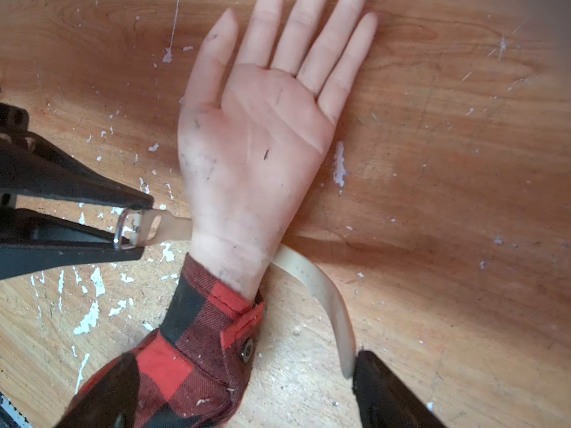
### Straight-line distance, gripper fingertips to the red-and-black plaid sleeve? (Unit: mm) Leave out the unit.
67

